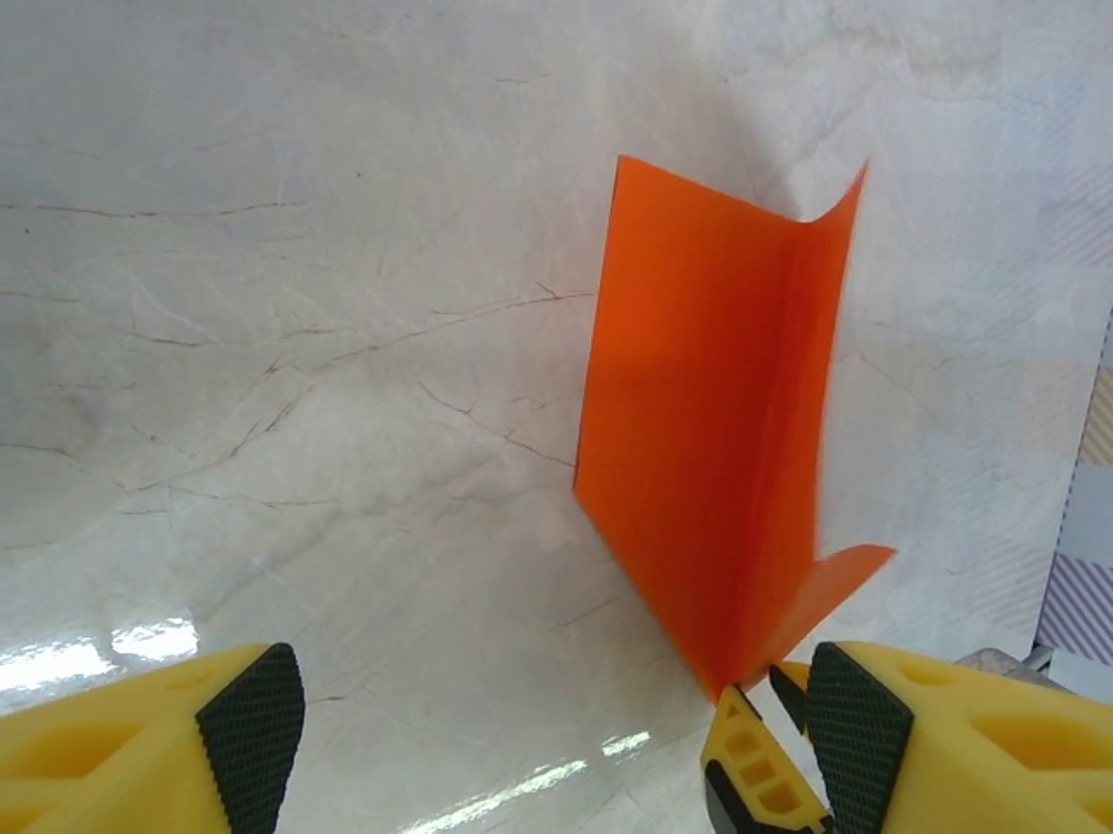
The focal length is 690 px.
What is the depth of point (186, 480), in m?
0.13
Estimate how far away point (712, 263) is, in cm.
22.1
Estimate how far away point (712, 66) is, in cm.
20.4
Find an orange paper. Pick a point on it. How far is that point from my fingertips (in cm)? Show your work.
Where the fingertips would meet: at (552, 677), depth ≈ 9.3 cm
Orange paper: at (698, 468), depth ≈ 23.6 cm
Forward = object depth − fingertip depth = 23.6 − 9.3 = 14.3 cm
Right of the fingertips ≈ 5.2 cm
Down from the fingertips ≈ -1.8 cm
Total distance = √(forward² + right² + down²) = √(14.3² + 5.2² + (-1.8)²) = 15.3 cm
